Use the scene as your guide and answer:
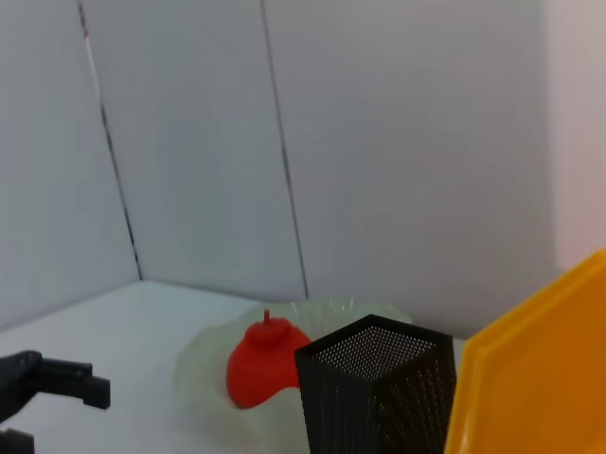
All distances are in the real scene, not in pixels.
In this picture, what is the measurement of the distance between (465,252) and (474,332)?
8.8cm

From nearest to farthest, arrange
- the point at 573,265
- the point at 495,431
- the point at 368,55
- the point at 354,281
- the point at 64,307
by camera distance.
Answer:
1. the point at 495,431
2. the point at 573,265
3. the point at 368,55
4. the point at 354,281
5. the point at 64,307

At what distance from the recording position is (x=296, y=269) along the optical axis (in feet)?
2.514

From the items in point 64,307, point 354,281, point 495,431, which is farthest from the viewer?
point 64,307

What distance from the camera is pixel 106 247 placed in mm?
1001

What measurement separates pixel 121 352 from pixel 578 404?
1.757 feet

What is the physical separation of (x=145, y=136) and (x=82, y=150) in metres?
0.124

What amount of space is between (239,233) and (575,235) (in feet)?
1.526

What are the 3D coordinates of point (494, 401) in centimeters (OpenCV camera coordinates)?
(10.1, 9.5, 31.6)

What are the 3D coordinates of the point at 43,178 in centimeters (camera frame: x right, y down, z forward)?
(-42.6, -8.0, 92.5)

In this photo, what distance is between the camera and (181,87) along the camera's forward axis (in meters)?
0.834

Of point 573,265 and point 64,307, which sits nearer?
point 573,265

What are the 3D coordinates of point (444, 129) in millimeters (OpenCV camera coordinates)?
(133, -98, 567)

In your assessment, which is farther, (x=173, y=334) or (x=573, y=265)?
(x=173, y=334)

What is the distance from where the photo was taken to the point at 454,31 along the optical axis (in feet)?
1.759

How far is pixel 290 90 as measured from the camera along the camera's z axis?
2.277 feet

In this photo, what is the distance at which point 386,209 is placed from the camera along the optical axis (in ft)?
2.102

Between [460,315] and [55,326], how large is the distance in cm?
59.5

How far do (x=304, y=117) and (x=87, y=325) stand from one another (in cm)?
44.7

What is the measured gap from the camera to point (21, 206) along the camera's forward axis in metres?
0.904

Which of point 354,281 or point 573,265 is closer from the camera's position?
point 573,265

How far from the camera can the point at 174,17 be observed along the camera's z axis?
2.643 ft

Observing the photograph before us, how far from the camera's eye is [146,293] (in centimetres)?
95.5
